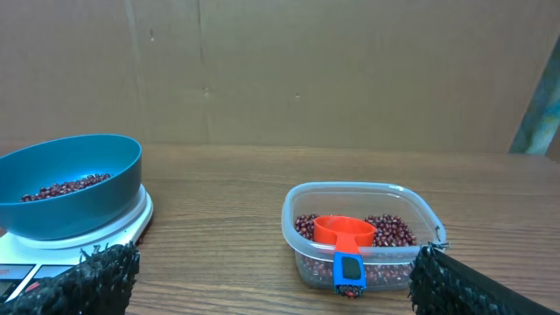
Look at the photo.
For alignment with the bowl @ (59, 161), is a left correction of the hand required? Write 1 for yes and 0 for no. 1
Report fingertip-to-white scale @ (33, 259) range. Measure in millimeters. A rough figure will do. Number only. 341
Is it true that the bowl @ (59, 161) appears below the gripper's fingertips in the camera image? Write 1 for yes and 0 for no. 0
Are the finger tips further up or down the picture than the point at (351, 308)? up
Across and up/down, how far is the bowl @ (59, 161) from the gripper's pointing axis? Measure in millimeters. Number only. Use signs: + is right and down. -304, 97
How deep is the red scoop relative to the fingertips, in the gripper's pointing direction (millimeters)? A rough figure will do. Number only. 153
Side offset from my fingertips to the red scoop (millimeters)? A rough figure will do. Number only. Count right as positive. 50
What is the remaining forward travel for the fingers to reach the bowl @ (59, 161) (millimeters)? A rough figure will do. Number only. 277
